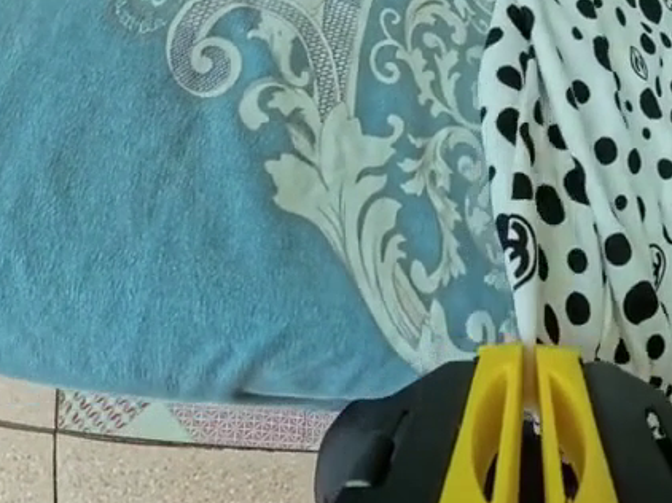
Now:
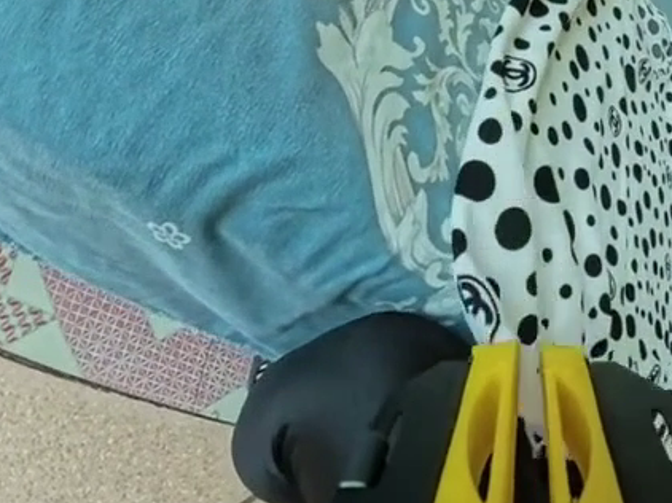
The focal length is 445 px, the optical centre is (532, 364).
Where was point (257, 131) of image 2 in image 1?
[241, 319]
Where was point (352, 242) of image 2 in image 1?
[376, 373]
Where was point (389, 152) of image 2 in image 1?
[387, 275]
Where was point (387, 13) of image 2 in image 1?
[348, 103]
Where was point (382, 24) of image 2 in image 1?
[345, 120]
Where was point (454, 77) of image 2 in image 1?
[449, 140]
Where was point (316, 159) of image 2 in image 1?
[308, 323]
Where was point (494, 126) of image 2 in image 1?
moved
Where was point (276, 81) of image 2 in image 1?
[241, 259]
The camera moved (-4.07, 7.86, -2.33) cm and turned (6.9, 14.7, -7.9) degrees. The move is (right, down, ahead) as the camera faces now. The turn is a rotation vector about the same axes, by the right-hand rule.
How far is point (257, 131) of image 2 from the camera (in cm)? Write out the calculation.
Same point in image 1: (241, 319)
Lens distortion: too large to triangulate
Depth ≈ 15.4 cm
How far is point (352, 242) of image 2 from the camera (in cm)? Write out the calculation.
Same point in image 1: (376, 373)
Lens distortion: too large to triangulate
Depth ≈ 21.6 cm
